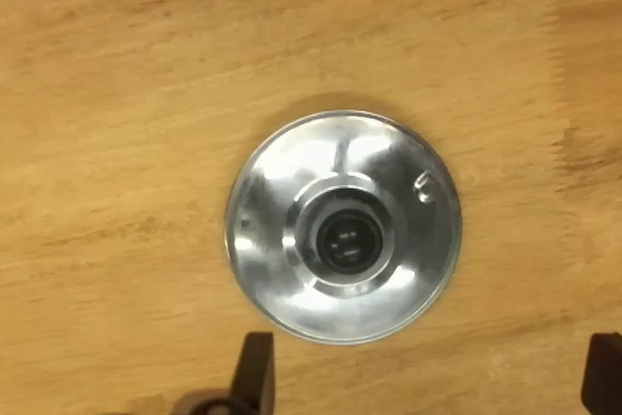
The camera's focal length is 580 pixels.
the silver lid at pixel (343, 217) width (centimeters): 9.2
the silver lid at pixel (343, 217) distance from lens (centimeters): 21.9
